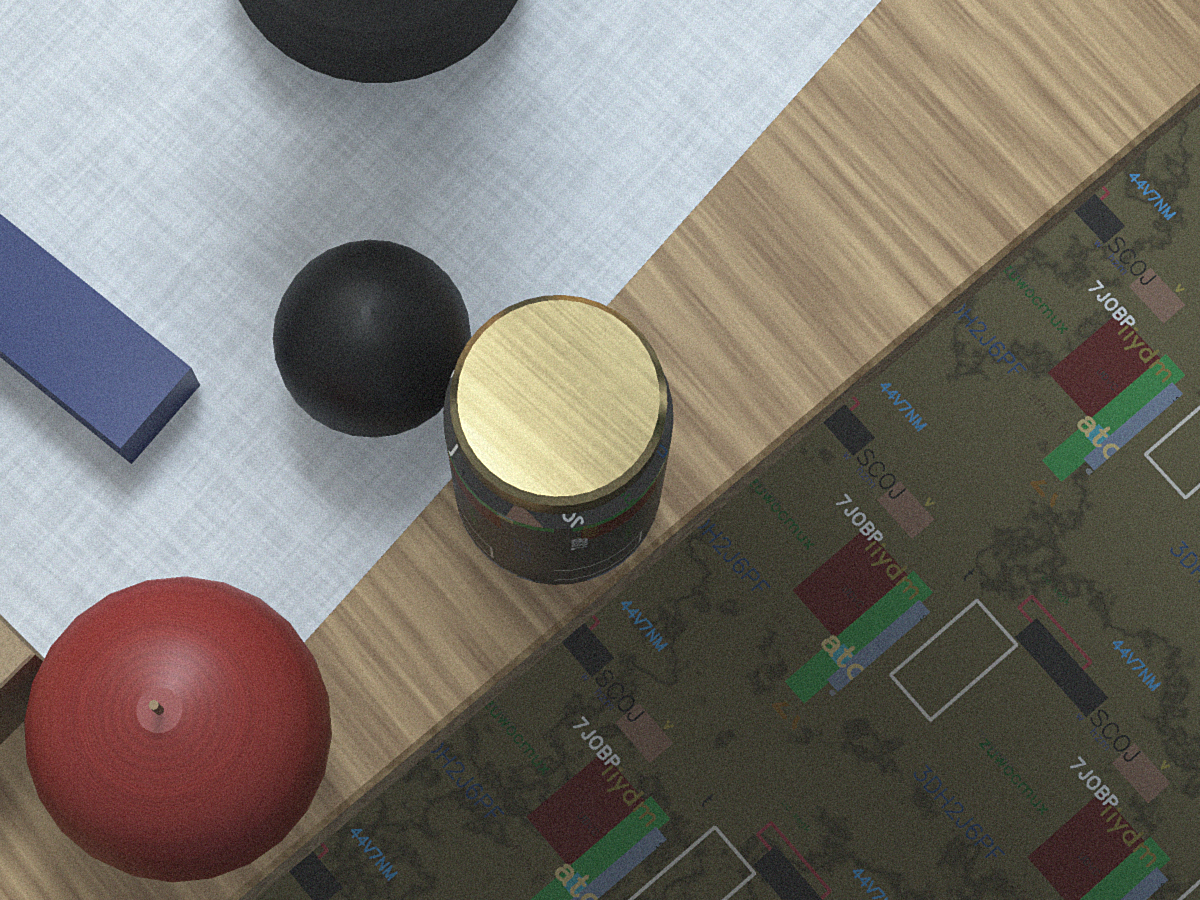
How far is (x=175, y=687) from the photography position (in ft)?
2.29

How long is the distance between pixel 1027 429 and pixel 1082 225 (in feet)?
0.46

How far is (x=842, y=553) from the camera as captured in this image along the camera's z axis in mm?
1659

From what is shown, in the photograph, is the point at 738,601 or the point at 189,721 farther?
the point at 738,601

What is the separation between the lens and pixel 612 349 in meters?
0.69

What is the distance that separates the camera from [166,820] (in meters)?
0.70

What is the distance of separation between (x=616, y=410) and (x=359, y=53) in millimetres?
168

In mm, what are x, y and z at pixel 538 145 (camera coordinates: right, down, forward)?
(-19, -92, 815)

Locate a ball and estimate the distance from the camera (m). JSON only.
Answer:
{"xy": [370, 338], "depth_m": 0.743}

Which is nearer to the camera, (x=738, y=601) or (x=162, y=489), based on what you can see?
(x=162, y=489)

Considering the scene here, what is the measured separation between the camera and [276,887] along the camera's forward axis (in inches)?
63.27

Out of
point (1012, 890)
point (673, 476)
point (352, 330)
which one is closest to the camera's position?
point (352, 330)

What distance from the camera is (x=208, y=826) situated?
703 millimetres

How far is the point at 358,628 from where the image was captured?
781 mm

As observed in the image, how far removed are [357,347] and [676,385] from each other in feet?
0.35

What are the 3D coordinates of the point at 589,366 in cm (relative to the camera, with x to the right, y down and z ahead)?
(-0.3, -2.1, 68.8)

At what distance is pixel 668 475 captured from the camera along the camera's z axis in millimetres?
793

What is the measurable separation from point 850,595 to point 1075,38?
85.4cm
